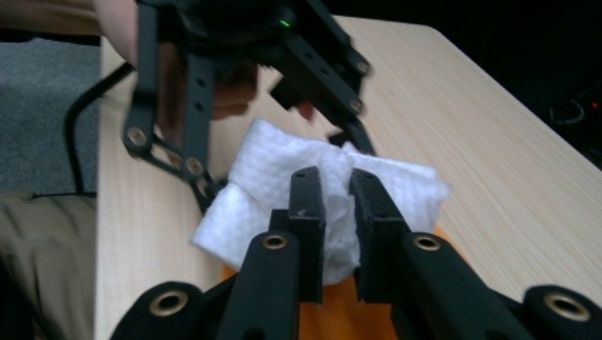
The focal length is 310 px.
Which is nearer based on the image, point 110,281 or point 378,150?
point 110,281

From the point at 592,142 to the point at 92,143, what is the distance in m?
2.05

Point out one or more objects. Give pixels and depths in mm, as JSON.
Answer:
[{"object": "wipe", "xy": [263, 184], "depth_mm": 83}]

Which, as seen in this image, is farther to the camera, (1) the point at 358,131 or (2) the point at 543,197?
(2) the point at 543,197

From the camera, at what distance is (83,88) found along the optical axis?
120.5 centimetres

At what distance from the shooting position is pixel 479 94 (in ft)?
1.61

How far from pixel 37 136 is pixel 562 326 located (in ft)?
4.39

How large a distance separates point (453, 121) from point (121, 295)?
0.42 metres

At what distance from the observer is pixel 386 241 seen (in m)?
0.07

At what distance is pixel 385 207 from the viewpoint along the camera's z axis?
0.07 m

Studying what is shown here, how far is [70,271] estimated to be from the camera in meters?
0.27

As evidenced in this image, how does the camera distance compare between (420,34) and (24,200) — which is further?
(420,34)

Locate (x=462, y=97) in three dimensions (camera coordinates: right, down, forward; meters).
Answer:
(0.248, -0.112, 0.471)

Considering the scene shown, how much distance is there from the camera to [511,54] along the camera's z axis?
1418 millimetres

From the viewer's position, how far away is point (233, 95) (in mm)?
175

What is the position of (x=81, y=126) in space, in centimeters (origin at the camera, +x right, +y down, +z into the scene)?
(-75.2, -14.9, 105.2)

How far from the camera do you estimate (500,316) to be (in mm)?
46

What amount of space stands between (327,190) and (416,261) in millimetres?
33
